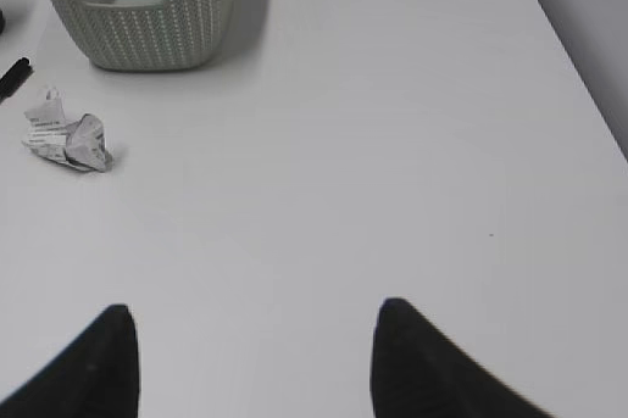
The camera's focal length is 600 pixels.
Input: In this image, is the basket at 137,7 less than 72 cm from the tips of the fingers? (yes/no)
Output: Yes.
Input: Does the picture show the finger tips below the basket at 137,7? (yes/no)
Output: Yes.
